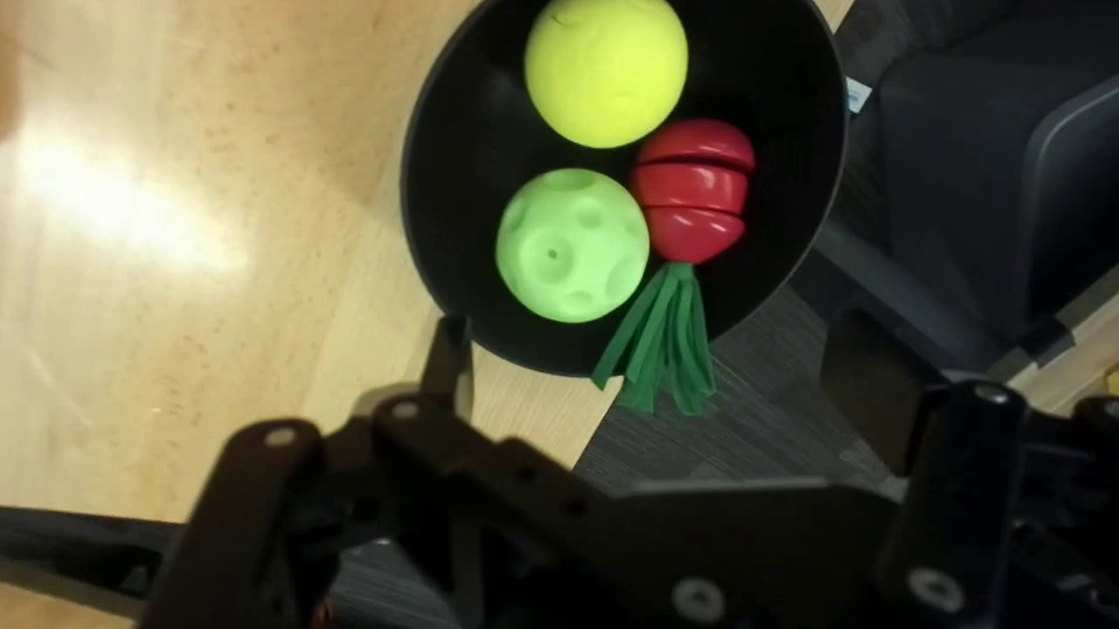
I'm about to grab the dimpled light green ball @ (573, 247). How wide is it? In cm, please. about 6 centimeters
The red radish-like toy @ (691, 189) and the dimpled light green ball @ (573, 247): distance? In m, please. about 0.06 meters
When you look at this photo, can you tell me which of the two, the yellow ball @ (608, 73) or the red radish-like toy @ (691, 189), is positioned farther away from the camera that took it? the red radish-like toy
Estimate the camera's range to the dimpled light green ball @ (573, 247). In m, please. about 0.24 meters
